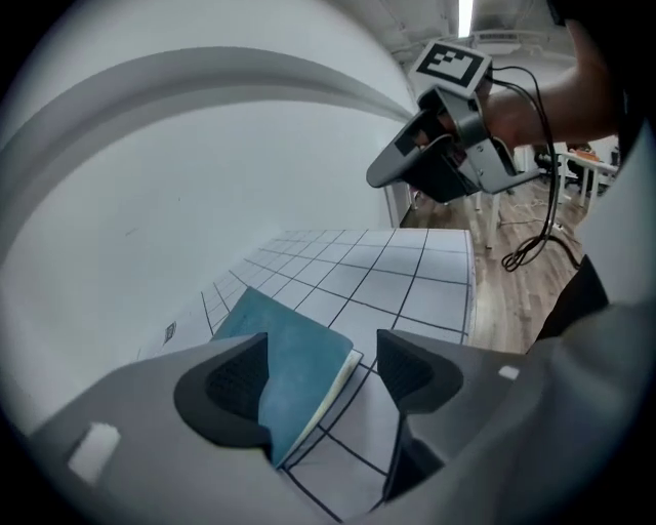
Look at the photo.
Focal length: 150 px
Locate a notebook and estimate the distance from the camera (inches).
<291, 364>, 4.9 inches

